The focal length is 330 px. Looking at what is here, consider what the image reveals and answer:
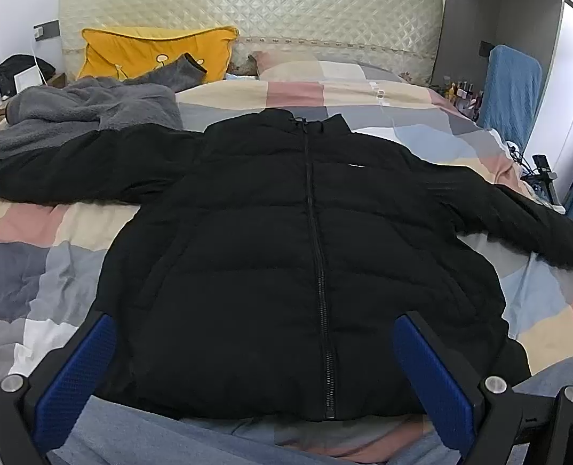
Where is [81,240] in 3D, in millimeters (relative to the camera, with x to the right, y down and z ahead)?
(-330, 16, 458)

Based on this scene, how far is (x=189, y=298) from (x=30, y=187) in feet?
1.550

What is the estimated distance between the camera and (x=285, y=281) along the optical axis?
14.02 inches

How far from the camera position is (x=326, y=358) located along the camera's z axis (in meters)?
0.289

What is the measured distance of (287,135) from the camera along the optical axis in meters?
0.677

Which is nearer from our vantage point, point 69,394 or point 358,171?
point 69,394

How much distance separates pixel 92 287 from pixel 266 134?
0.454m

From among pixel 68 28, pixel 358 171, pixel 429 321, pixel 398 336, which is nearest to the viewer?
pixel 398 336

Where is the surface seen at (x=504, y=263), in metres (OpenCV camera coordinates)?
(0.410, 0.062, 0.514)

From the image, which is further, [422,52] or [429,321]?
[422,52]

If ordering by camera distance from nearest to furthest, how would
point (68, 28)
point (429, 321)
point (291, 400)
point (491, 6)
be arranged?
point (291, 400) < point (429, 321) < point (68, 28) < point (491, 6)

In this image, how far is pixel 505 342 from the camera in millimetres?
321

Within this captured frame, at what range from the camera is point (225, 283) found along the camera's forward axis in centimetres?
35.3

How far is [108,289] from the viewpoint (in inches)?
13.69

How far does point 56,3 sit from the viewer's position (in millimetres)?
936

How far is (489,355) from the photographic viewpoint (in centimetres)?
30.5

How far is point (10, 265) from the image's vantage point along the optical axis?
39.4 centimetres

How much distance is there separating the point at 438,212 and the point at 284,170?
0.292 meters

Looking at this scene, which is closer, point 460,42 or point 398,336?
point 398,336

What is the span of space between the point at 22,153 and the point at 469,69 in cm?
190.5

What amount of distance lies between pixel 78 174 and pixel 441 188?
2.282 feet

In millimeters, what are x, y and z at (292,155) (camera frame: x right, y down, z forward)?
(12, -151, 635)

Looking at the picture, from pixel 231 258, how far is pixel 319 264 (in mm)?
103
